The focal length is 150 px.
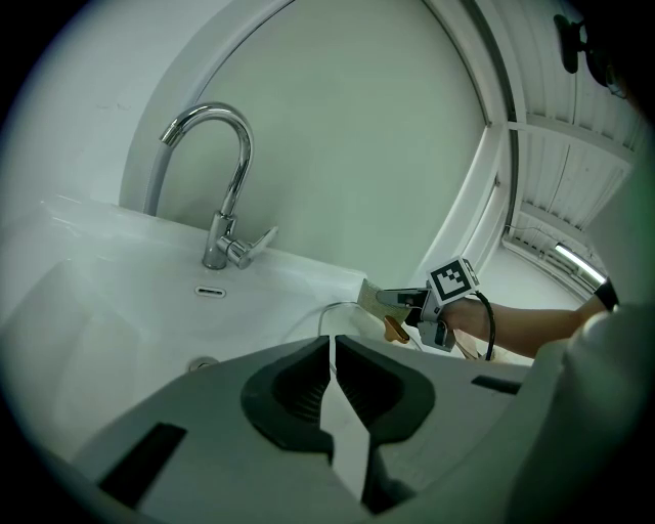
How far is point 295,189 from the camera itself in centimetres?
48.0

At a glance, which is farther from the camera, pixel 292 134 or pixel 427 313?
pixel 292 134

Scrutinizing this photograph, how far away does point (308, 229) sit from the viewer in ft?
1.882

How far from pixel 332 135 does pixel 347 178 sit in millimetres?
165

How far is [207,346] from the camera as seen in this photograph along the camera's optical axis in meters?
0.242

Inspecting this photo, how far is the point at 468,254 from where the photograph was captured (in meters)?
1.657

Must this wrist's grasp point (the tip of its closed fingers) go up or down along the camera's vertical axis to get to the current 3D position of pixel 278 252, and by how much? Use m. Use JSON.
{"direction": "up", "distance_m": 0.077}

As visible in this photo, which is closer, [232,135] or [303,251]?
[232,135]

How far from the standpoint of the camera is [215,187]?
1.182 feet

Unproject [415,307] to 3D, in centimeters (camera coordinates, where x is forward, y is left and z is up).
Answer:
(26.4, -16.3, -8.8)

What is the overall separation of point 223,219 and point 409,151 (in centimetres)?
83.1

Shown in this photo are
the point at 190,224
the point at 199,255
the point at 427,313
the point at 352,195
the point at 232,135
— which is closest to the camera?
the point at 427,313

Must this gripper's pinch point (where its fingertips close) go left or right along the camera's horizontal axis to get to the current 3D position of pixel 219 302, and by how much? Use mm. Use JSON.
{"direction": "left", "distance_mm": 217}

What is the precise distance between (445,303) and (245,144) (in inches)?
15.69

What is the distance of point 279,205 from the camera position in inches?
18.88

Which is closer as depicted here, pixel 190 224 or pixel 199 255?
pixel 199 255

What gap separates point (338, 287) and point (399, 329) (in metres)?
0.264

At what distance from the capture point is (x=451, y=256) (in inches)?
41.56

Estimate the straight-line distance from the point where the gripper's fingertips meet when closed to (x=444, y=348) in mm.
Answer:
243

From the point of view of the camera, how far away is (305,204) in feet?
1.708

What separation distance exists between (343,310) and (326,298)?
6.4 cm

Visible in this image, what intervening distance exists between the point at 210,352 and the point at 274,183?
0.477 metres

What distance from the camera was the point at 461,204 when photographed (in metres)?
1.026

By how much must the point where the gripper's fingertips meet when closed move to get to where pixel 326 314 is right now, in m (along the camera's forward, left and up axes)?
(0.243, 0.012, -0.074)

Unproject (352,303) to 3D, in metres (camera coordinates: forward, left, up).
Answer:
(0.454, -0.072, -0.128)

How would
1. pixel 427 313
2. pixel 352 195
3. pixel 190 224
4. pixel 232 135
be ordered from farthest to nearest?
pixel 352 195 > pixel 190 224 > pixel 232 135 > pixel 427 313

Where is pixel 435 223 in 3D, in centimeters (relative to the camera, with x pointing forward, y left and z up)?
(103.5, -82.0, 28.8)
